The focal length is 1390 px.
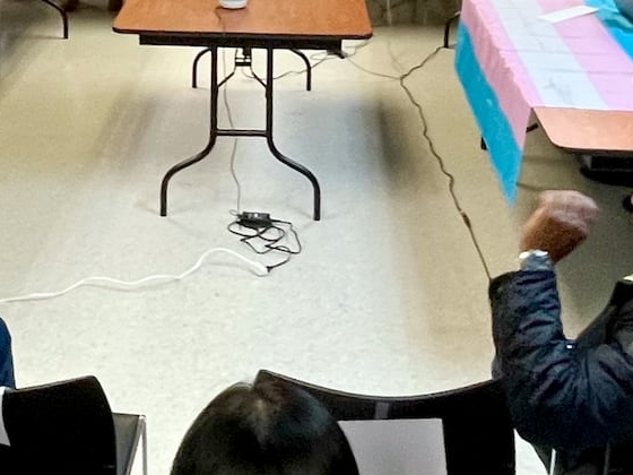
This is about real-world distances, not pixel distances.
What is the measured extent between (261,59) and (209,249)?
2.50 meters

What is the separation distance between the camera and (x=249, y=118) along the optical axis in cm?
550

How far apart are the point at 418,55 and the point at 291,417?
18.1 feet

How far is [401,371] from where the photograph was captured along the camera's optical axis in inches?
137

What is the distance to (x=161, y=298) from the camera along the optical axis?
12.6 feet

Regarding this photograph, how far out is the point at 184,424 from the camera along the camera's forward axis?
10.3 feet

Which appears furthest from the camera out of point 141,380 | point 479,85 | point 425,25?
point 425,25

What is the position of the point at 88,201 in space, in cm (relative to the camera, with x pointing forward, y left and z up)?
(453, 75, 12)

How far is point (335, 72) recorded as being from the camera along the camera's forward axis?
6258 mm

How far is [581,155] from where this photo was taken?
3303 mm

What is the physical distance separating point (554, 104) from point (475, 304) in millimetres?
664

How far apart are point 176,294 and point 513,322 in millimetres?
1759

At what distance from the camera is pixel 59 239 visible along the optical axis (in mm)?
4221

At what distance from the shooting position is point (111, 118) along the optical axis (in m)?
5.44

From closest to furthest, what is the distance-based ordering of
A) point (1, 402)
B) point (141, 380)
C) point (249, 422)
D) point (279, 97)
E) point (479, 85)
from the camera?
point (249, 422), point (1, 402), point (141, 380), point (479, 85), point (279, 97)

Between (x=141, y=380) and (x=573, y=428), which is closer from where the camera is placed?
(x=573, y=428)

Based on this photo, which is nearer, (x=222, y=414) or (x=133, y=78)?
(x=222, y=414)

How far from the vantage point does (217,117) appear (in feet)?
16.9

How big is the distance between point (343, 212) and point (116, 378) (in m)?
1.38

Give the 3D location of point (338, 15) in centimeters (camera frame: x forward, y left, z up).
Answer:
(454, -7, 73)

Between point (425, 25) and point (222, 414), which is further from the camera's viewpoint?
point (425, 25)

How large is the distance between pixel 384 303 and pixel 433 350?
30 cm

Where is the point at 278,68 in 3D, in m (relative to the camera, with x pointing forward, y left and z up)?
(6.39, 0.18, 0.78)
